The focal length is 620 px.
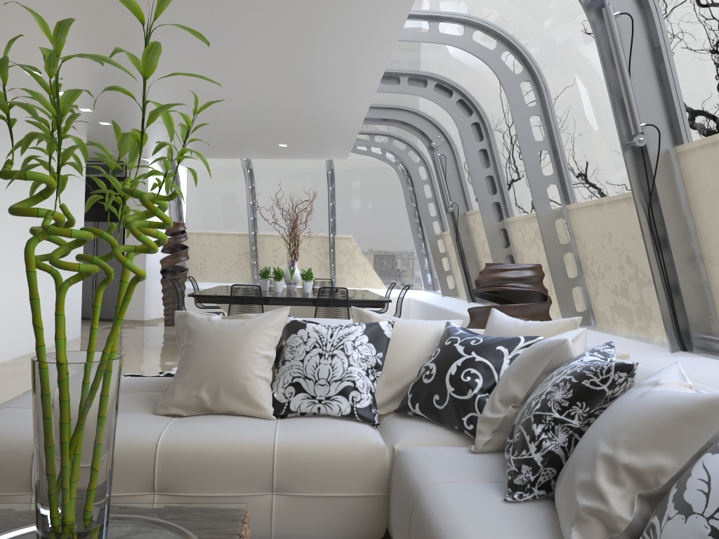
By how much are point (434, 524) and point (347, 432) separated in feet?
2.77

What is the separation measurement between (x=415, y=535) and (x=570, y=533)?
22.6 inches

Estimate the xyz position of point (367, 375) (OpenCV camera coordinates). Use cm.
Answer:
(4, 49, 290)

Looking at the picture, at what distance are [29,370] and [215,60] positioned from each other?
363 cm

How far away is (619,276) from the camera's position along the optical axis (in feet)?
15.1

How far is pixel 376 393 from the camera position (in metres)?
2.98

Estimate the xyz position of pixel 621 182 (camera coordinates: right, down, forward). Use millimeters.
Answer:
(1839, -613, 4366)

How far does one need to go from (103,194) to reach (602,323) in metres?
9.22

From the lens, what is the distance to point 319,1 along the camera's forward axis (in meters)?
4.08

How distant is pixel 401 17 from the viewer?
4296 millimetres

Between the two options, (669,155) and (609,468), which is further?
(669,155)

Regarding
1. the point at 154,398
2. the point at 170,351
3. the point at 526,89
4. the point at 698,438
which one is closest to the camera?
the point at 698,438

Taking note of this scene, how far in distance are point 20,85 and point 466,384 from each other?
232 inches

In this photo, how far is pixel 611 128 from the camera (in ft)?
14.2

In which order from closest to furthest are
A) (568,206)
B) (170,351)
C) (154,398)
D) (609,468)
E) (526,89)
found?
(609,468) < (154,398) < (568,206) < (526,89) < (170,351)

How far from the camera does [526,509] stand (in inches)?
71.2

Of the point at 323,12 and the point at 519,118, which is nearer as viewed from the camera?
the point at 323,12

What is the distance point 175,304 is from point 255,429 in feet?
28.3

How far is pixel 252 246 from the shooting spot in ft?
39.3

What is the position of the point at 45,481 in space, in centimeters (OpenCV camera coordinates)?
(-71, 48, 141)

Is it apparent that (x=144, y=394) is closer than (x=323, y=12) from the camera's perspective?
Yes

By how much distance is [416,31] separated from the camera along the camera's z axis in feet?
17.9

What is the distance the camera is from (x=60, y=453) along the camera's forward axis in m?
1.40
